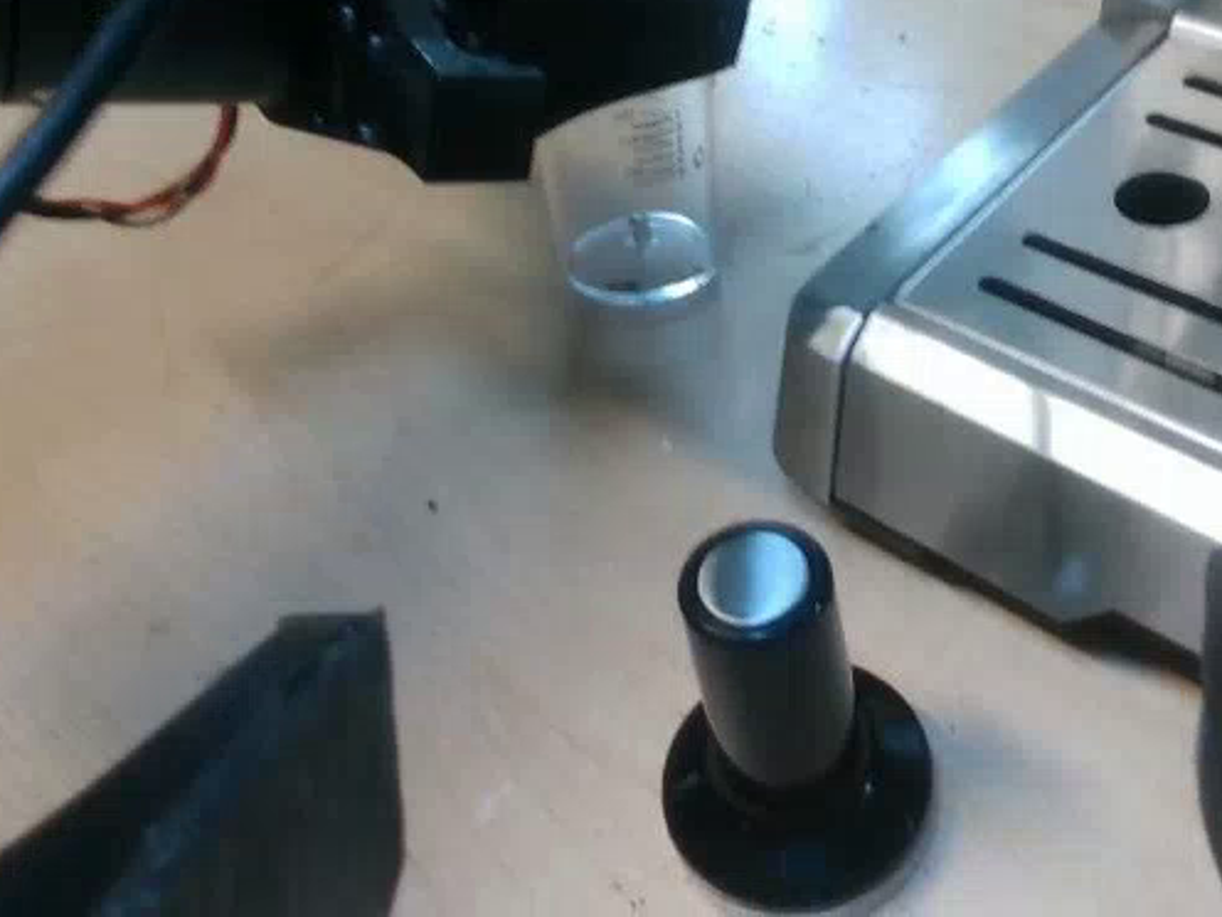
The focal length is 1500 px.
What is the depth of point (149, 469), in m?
0.37
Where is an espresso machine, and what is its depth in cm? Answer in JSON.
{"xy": [1208, 306], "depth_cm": 28.4}
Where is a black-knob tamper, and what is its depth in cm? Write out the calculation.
Pixel: (797, 775)
Endpoints: (688, 716), (915, 716)
Span in the image = 915 − 688 = 227 px
Actual span ≈ 4.2 cm
Depth = focal length × actual span ÷ span in the image = 1500 × 4.2 ÷ 227 = 27.8 cm
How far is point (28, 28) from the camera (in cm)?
25.7
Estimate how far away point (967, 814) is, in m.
0.28
